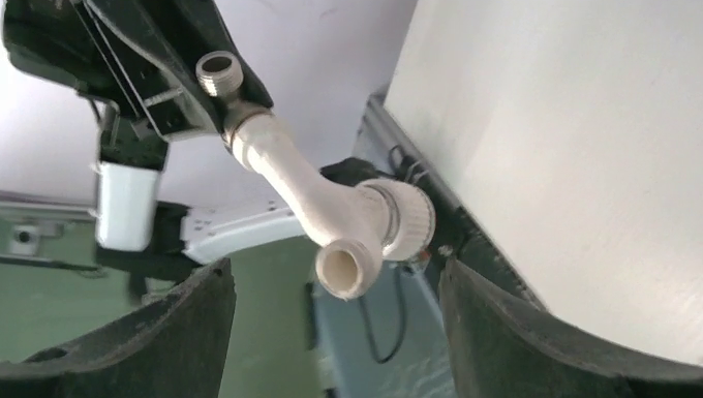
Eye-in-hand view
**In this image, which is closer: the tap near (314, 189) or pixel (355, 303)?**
The tap near (314, 189) is closer.

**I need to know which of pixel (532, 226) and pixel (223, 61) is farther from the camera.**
That would be pixel (532, 226).

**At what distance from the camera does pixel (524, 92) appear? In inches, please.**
It's roughly 18.1 inches from the lens.

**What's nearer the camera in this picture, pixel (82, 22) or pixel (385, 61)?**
Pretty sure it's pixel (82, 22).

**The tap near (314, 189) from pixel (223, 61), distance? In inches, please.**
Just about 3.7 inches.

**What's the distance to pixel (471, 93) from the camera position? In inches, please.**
Pixel (471, 93) sits about 21.4 inches away.

